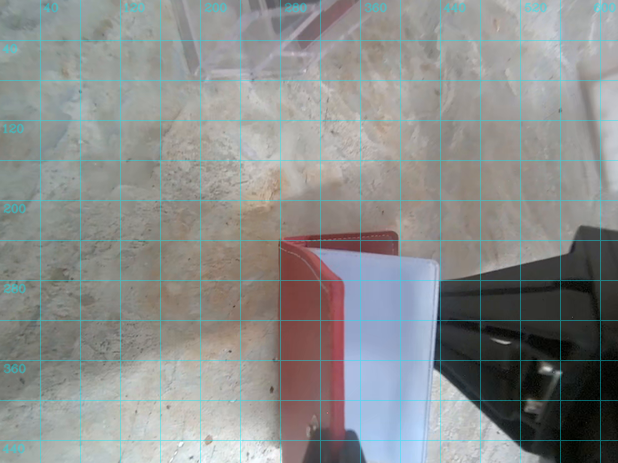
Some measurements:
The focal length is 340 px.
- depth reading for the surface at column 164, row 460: 15 cm
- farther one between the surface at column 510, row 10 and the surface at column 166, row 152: The surface at column 510, row 10
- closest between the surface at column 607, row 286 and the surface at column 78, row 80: The surface at column 607, row 286
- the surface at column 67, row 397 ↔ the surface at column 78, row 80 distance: 12 cm
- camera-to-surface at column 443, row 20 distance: 24 cm
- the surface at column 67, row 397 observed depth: 14 cm
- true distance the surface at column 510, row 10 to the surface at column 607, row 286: 25 cm
